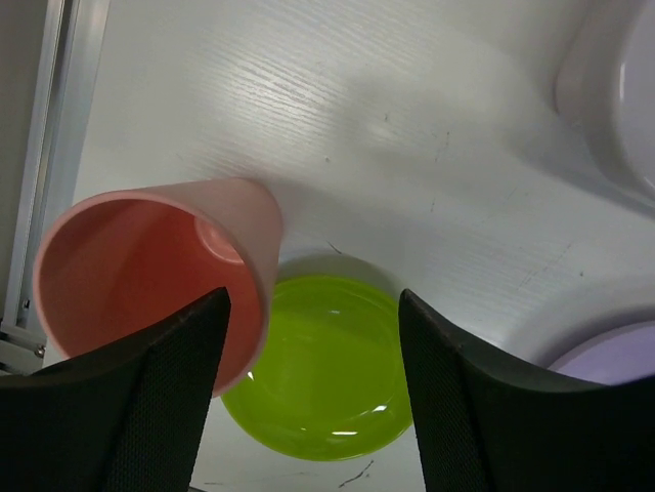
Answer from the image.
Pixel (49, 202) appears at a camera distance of 29 cm.
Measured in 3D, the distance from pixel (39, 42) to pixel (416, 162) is 25 cm.
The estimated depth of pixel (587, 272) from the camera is 26 cm.
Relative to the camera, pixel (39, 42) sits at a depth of 26 cm.
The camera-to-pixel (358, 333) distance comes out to 28 cm.
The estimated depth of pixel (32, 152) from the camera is 28 cm.
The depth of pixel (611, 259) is 26 cm.
